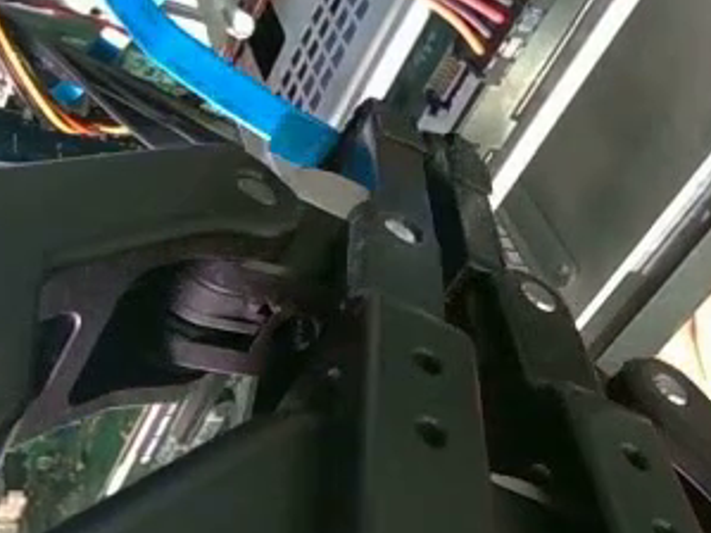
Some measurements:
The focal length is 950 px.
Which one is less deep in the scene, point (659, 258) or point (86, 177)? point (86, 177)
Point (269, 429) — depth, in m? 0.084
From where this photo was taken, how far away is point (146, 215), in m? 0.096
Need depth of point (82, 460) from the camera. Report lengths in m. 0.407
